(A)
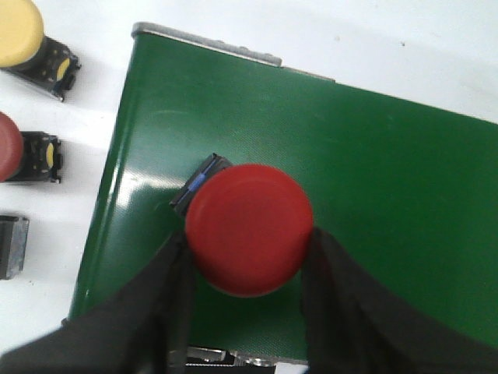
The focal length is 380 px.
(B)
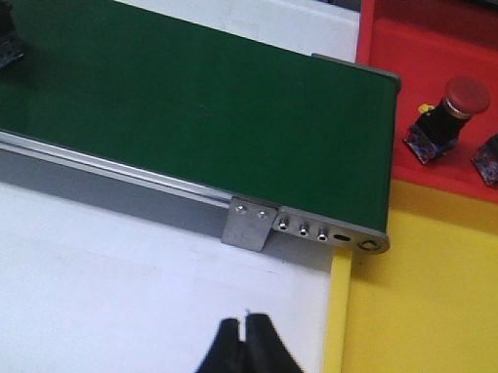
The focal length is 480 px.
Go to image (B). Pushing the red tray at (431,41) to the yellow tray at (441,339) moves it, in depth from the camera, closer
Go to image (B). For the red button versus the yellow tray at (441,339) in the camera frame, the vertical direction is up.
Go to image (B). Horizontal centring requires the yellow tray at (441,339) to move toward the left.
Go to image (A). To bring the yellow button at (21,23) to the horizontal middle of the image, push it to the right.
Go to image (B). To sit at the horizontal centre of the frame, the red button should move left.
